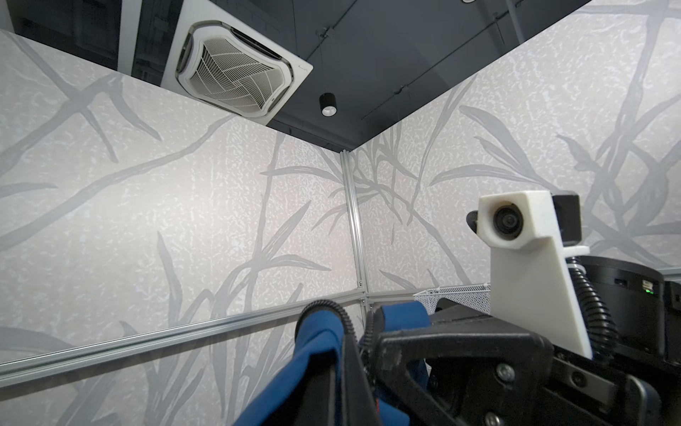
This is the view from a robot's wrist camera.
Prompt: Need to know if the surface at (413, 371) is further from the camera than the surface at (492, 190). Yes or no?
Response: No.

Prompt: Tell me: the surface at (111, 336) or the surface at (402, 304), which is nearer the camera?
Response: The surface at (402, 304).

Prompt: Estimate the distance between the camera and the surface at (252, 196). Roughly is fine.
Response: Roughly 71 cm.

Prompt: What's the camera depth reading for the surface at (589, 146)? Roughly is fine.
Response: Roughly 53 cm.

